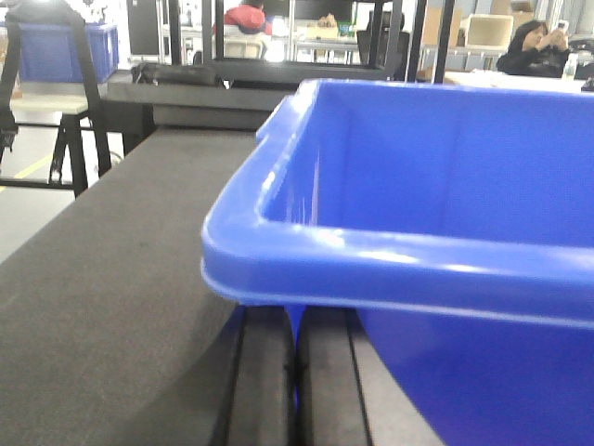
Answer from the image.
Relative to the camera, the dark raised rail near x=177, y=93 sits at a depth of 952 millimetres.
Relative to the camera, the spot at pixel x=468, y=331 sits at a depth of 134 millimetres.
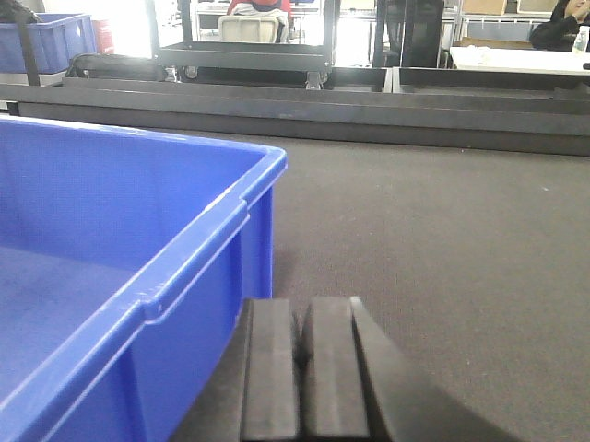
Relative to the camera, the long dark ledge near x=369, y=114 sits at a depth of 915 millimetres.
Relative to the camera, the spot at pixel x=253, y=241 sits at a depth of 387 millimetres.
